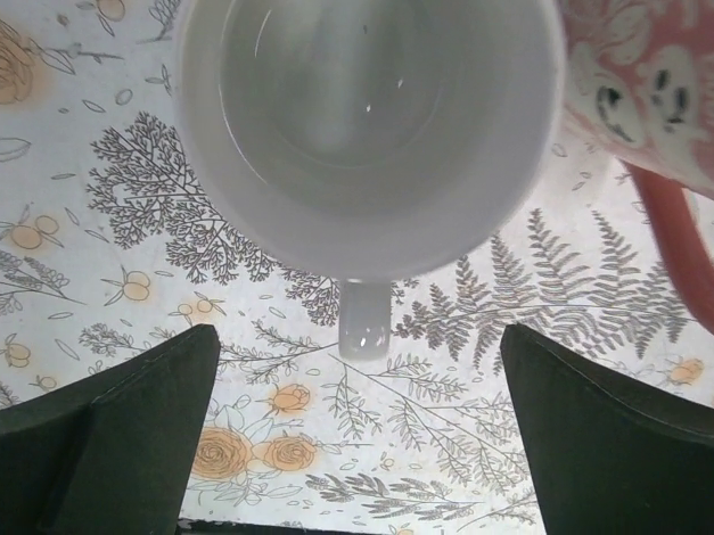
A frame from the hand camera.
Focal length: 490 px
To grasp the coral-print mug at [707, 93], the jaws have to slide right.
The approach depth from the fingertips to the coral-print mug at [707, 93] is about 5 millimeters.
